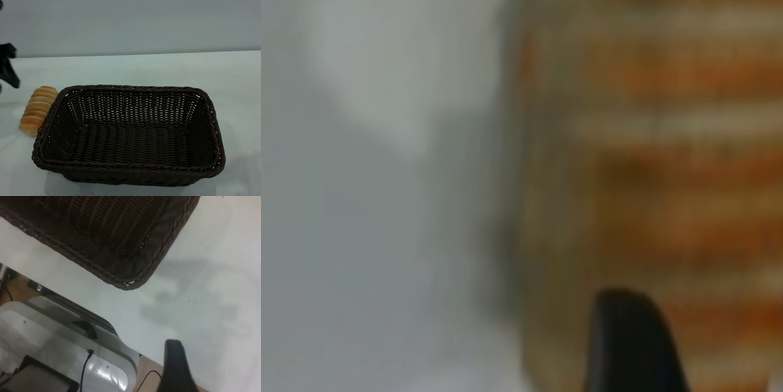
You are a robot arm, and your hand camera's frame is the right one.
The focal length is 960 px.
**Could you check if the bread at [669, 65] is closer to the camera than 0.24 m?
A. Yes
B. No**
A.

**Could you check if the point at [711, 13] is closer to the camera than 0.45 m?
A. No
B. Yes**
B.

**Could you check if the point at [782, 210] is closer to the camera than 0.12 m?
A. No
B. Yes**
A.

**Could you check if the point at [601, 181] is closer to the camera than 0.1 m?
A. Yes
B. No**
B.

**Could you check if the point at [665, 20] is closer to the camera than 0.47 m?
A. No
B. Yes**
B.

